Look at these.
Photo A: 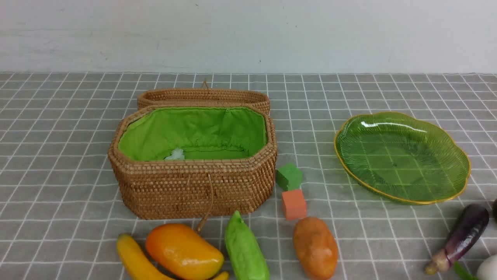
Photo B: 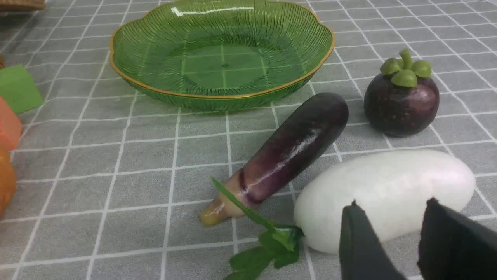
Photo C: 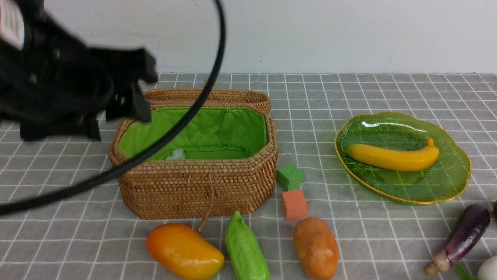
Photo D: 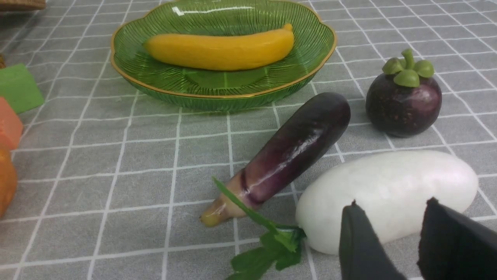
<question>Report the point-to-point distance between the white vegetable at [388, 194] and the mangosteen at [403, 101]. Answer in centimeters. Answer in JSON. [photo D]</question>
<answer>{"answer_cm": 11.6}</answer>
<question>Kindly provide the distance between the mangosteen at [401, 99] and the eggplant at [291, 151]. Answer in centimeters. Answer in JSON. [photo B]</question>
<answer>{"answer_cm": 10.8}</answer>
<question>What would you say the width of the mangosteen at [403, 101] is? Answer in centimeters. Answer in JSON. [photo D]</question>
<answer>{"answer_cm": 6.2}</answer>
